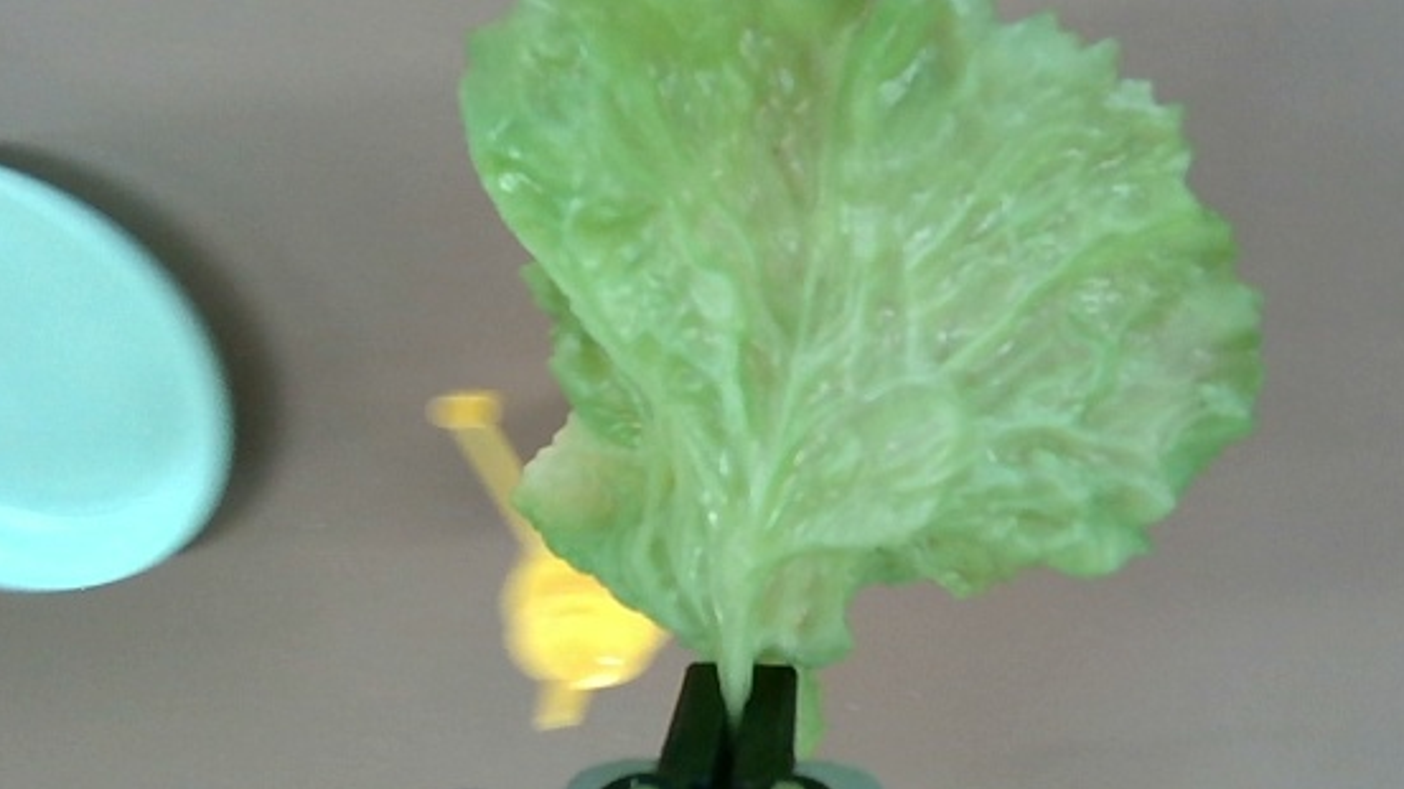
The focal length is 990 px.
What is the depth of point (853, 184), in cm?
12.2
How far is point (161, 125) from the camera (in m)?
0.38
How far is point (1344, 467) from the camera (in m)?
0.45
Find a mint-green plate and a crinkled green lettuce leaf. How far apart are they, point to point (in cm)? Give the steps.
Mint-green plate: at (110, 408), depth ~ 42.4 cm
Crinkled green lettuce leaf: at (896, 301), depth ~ 12.5 cm
Gap in the image plane ~ 31.6 cm
Depth gap = 42.4 - 12.5 = 29.9 cm
Distance = sqrt(gap in the image plane**2 + depth gap**2) = sqrt(31.6**2 + 29.9**2) = 43.5 cm
